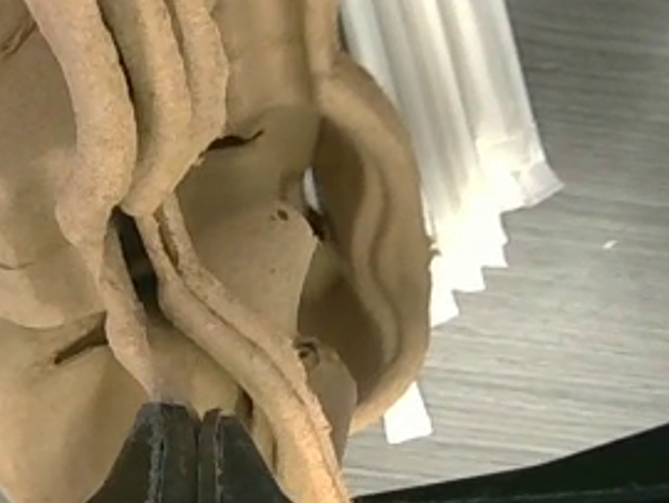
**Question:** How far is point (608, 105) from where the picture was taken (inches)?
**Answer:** Roughly 11.8 in from the viewpoint.

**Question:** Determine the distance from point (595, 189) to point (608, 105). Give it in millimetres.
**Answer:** Around 26 mm, point to point.

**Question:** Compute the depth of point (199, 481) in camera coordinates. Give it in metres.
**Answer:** Somewhere near 0.107 m.

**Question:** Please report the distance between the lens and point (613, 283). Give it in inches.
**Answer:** 12.7 in.

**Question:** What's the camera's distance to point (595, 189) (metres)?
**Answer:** I'd say 0.309 m.

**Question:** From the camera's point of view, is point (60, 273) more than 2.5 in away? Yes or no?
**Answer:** Yes

